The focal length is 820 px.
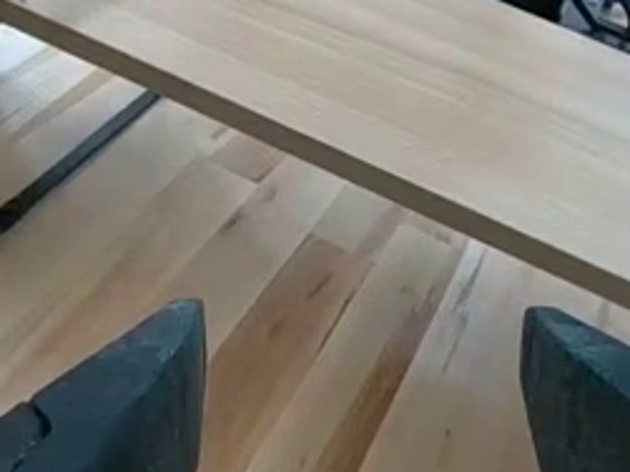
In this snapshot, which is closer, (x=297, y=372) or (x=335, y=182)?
(x=297, y=372)

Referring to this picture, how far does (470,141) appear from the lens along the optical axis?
33.2 centimetres

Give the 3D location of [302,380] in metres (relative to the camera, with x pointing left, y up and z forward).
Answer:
(0.006, -0.071, 0.407)

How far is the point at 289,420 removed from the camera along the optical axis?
0.387m

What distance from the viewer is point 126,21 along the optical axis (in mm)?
334

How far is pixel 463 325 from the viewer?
1.525 ft

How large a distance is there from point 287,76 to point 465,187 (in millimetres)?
87

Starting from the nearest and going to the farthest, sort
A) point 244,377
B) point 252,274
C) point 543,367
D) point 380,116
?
point 543,367, point 380,116, point 244,377, point 252,274

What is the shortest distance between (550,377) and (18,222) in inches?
15.34

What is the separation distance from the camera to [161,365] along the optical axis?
0.278ft

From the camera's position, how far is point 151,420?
79 mm

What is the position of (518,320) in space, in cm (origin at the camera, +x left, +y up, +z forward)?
(-11.8, -4.9, 47.8)

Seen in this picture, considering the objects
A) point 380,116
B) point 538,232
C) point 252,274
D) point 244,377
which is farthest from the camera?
point 252,274

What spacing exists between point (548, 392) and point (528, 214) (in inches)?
8.41

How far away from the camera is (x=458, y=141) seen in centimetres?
33.0

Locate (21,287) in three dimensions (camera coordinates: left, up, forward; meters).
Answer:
(0.147, -0.026, 0.405)

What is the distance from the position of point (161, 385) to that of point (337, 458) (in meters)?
0.309

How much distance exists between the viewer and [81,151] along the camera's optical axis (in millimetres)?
492

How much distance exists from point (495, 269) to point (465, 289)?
0.101 ft

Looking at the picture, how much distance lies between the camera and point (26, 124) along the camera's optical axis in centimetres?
49.8

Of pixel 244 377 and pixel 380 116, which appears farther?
pixel 244 377

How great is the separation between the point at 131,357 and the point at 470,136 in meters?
0.268

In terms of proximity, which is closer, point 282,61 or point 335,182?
point 282,61
